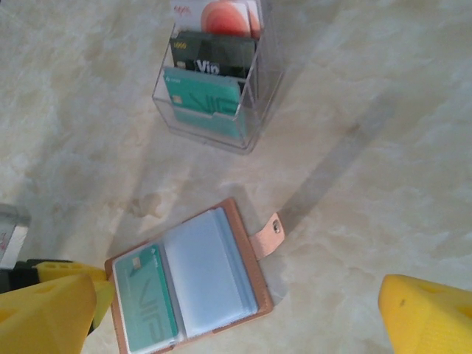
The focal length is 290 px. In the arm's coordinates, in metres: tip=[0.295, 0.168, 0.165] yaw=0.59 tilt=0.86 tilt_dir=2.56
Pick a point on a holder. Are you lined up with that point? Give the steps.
Holder: at (199, 284)
Spot straight below the gripper: (318, 282)
Offset right in the image ≈ -0.101 m
Offset up in the image ≈ -0.001 m
Image right, in the arm's axes = (cos(yaw), sin(yaw)) = (cos(0.59), sin(0.59)) = (0.831, 0.556)
Image up, in the arm's axes = (-sin(yaw), cos(yaw)) = (-0.556, 0.831)
Move = offset right · image right + offset up · image up = -0.101 · (0.831, 0.556) + (-0.001) · (-0.556, 0.831) = (-0.083, -0.057) m
Target = tip + move = (0.295, 0.168) + (-0.083, -0.057) = (0.212, 0.111) m
Length of the move = √((-0.083)² + (-0.057)²) = 0.101 m
Lined up (within 0.02 m)? 0.101 ≥ 0.02, so no
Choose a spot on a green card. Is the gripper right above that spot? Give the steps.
Green card: at (203, 103)
Spot straight below the gripper: (318, 282)
Offset right in the image ≈ -0.085 m
Offset up in the image ≈ 0.161 m
Image right, in the arm's axes = (cos(yaw), sin(yaw)) = (cos(0.59), sin(0.59)) = (0.831, 0.556)
Image up, in the arm's axes = (-sin(yaw), cos(yaw)) = (-0.556, 0.831)
Move = offset right · image right + offset up · image up = -0.085 · (0.831, 0.556) + 0.161 · (-0.556, 0.831) = (-0.160, 0.087) m
Target = tip + move = (0.295, 0.168) + (-0.160, 0.087) = (0.135, 0.255) m
Length of the move = √((-0.160)² + 0.087²) = 0.182 m
Lined up (within 0.02 m)? 0.182 ≥ 0.02, so no
